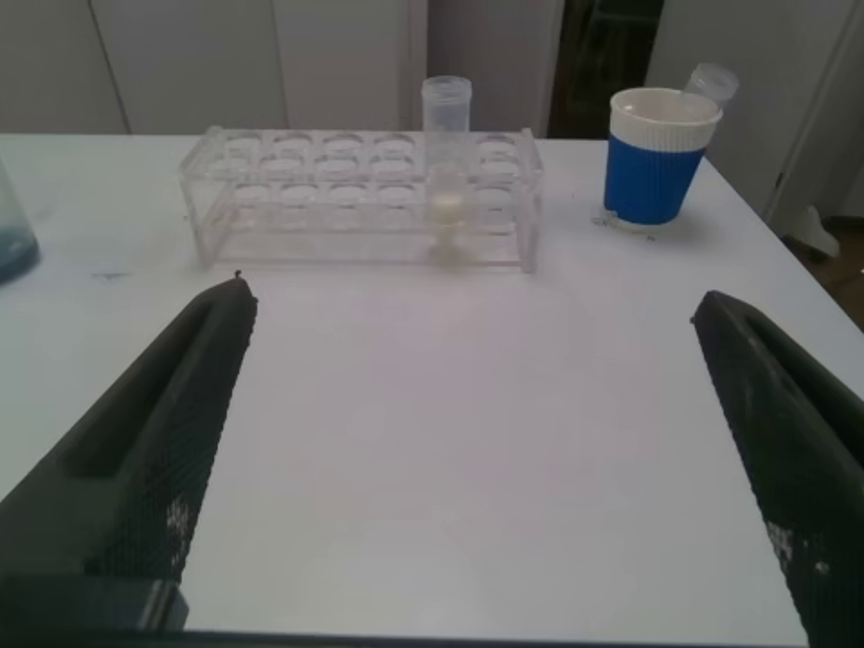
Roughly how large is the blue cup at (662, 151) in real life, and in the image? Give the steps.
Actual size ~ 10.4 cm
Endpoints: (658, 225), (667, 89)
Size in the image = sqrt((667 - 658)**2 + (225 - 89)**2) = 136 px
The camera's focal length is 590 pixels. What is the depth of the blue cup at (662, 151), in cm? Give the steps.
Depth = focal length * actual size / size in the image = 590 * 10.4 / 136 = 45.1 cm
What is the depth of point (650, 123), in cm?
39.8
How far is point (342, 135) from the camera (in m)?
0.43
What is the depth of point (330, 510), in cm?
26.7
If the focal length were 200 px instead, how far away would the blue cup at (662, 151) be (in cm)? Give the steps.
Depth = focal length * actual size / size in the image = 200 * 10.4 / 136 = 15.3 cm
